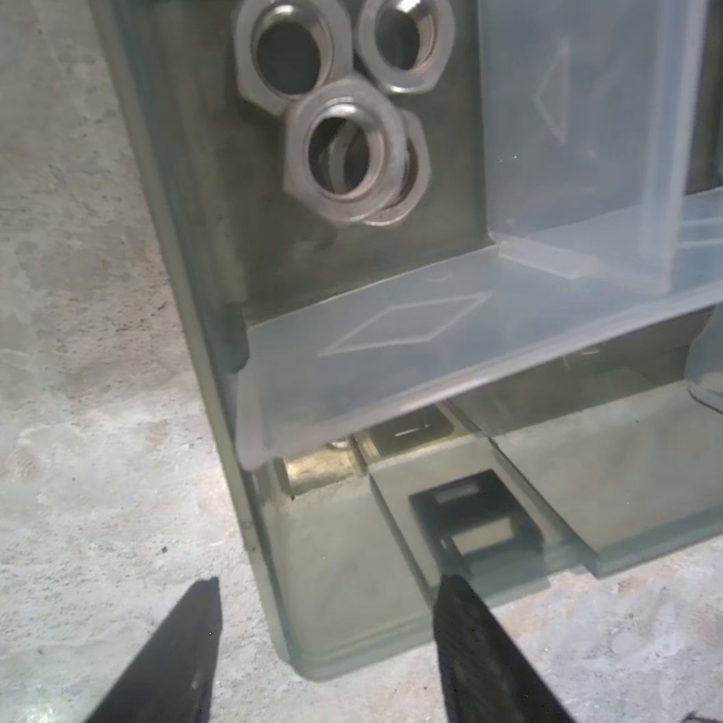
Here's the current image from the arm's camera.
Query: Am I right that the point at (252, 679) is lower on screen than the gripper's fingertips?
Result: Yes
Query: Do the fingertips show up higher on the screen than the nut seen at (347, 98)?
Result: No
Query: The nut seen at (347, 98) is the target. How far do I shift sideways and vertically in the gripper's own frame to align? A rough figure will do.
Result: 1 cm to the right, 9 cm up
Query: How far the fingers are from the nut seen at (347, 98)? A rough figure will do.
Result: Approx. 10 cm
